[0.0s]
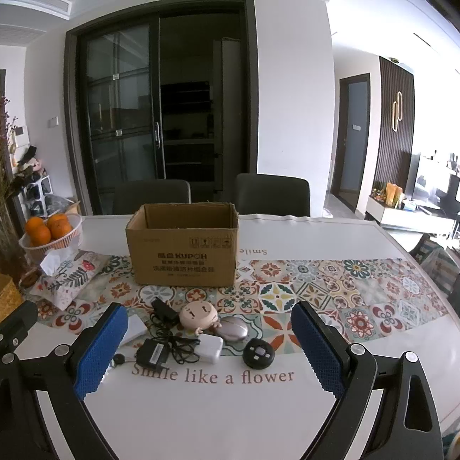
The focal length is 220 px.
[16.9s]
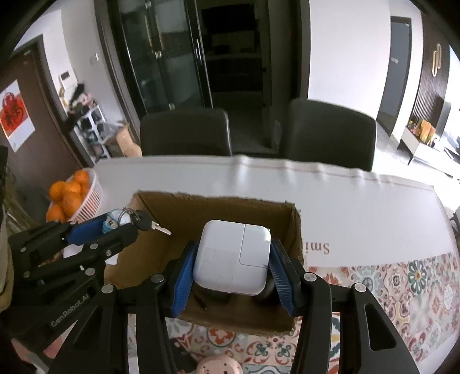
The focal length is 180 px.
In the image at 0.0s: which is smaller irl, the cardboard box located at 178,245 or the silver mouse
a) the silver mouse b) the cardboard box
a)

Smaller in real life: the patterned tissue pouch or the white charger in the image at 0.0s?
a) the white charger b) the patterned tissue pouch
a)

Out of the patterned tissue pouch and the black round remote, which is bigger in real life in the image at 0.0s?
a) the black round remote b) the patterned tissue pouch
b)

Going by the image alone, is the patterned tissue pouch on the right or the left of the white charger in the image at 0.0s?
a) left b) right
a)

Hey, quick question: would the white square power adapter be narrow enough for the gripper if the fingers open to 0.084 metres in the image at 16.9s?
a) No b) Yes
b)

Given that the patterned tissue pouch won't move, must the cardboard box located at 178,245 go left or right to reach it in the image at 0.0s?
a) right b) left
b)

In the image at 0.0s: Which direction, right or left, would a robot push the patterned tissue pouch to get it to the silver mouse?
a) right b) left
a)

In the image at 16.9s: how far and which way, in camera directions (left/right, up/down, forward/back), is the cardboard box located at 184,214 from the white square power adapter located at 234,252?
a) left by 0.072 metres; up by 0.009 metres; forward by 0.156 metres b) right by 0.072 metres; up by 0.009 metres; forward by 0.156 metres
a)

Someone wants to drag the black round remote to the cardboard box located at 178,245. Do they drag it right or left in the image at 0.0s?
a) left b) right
a)

